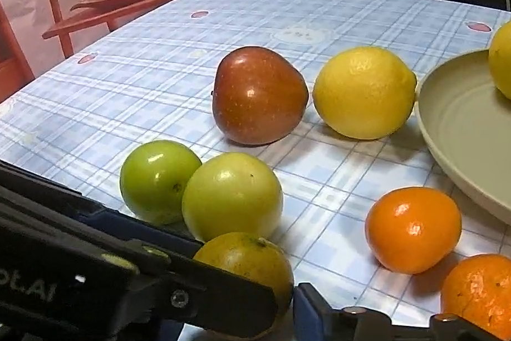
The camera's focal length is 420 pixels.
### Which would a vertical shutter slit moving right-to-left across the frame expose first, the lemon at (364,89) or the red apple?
The lemon.

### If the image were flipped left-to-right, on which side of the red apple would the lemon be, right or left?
Left.

